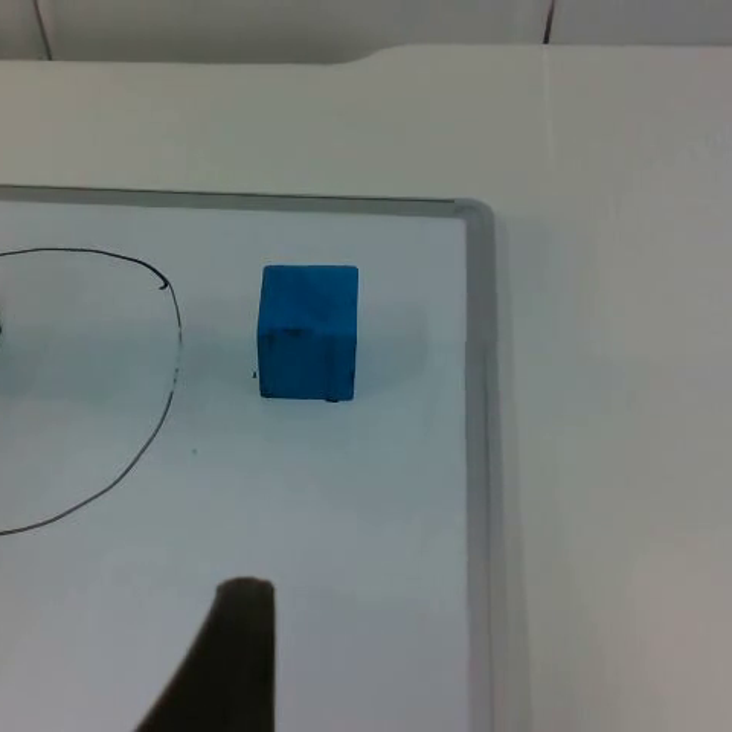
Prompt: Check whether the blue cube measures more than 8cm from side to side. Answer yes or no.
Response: no

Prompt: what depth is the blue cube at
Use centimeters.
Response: 43.7cm

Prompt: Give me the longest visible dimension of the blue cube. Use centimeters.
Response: 6.7cm

